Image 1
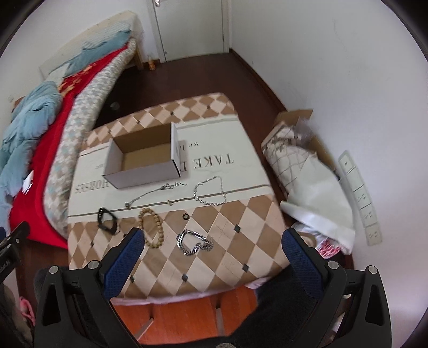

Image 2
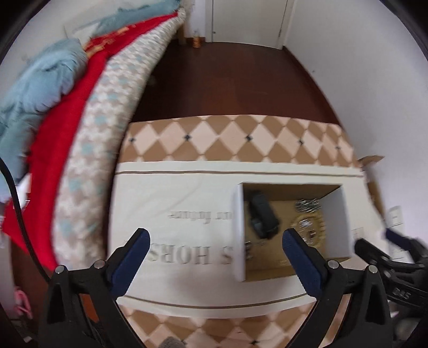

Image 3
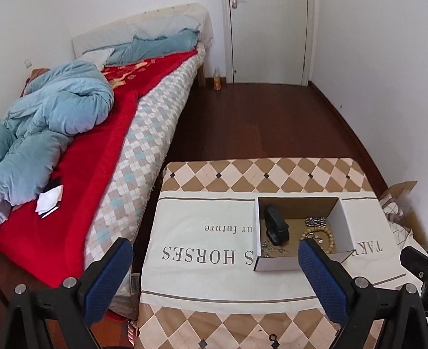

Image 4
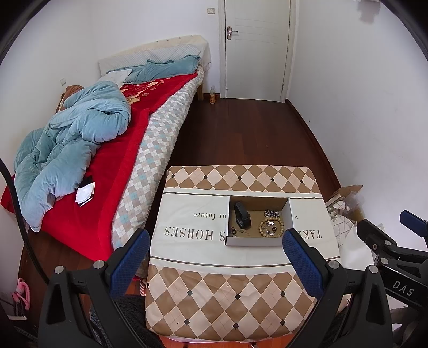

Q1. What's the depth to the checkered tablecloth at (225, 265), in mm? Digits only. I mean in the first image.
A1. 296

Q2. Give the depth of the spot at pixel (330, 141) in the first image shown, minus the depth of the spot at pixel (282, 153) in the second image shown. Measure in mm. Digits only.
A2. 361

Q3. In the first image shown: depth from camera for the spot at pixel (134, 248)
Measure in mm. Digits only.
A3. 89

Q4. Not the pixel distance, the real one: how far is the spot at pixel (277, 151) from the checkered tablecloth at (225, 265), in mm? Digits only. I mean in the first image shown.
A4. 569

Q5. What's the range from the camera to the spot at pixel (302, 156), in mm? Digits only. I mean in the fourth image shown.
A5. 1326

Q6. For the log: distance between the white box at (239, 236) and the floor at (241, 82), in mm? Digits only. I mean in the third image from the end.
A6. 1217

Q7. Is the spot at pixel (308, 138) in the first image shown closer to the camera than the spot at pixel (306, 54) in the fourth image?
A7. yes

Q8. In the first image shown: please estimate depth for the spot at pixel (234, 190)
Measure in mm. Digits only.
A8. 367

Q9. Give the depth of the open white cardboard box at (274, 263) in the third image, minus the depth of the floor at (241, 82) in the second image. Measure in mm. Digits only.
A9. -764

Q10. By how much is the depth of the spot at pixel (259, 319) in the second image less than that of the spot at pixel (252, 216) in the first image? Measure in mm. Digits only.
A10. 147

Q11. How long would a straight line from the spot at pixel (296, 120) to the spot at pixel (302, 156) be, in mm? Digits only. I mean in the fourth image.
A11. 704

